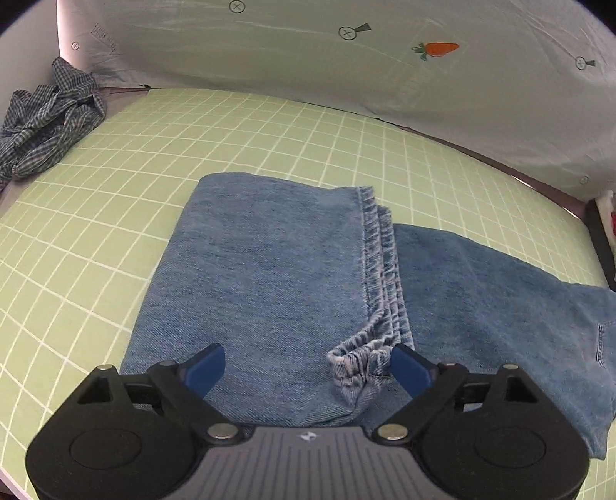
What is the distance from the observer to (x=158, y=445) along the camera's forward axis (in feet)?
0.165

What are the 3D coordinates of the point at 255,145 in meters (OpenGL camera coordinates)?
(-0.072, 0.183, -0.356)

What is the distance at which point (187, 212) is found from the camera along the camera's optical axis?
23.1cm

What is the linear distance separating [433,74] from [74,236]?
533 mm

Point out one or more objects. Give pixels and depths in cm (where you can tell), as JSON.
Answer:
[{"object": "carrot-print sheet", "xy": [346, 57], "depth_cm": 35.1}, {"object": "stacked hems", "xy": [380, 269], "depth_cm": 23.5}, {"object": "green grid mat", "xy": [192, 134], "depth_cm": 36.1}, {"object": "crumpled checked shirt", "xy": [42, 119]}]

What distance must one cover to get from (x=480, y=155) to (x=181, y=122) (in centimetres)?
53.7

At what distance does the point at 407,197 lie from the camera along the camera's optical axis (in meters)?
0.334

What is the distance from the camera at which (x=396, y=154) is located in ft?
1.302

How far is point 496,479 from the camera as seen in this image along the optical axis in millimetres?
38

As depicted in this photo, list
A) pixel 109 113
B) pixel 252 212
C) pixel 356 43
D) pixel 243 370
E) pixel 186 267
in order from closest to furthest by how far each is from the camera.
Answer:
pixel 243 370 < pixel 186 267 < pixel 252 212 < pixel 356 43 < pixel 109 113

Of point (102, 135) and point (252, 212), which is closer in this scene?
point (252, 212)

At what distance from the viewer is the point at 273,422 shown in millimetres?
154

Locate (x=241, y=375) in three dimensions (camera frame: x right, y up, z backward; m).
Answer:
(-0.043, -0.062, -0.174)

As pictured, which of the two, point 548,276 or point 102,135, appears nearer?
point 548,276

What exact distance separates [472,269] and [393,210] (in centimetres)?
11.2

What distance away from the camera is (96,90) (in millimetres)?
455

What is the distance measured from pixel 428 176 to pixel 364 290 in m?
0.257

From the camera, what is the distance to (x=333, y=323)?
210 millimetres
